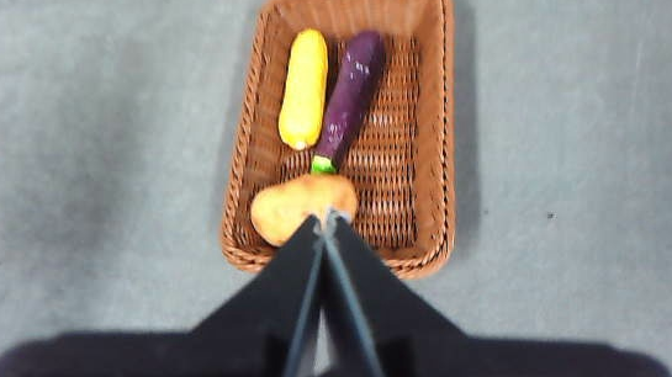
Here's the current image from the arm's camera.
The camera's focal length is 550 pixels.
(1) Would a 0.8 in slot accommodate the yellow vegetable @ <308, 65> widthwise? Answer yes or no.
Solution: No
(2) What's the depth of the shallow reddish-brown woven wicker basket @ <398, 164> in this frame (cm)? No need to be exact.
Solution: Close to 52 cm.
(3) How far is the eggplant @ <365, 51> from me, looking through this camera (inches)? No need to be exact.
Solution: Its depth is about 21 in.
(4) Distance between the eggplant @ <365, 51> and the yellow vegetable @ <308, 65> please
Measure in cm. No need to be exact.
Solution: Estimated: 6 cm.
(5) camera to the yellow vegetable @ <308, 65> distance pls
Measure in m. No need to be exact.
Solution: The depth is 0.54 m.
